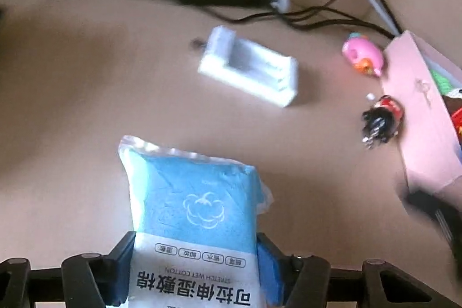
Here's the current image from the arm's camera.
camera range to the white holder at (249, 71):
26.0 centimeters
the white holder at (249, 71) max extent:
8.1 centimeters
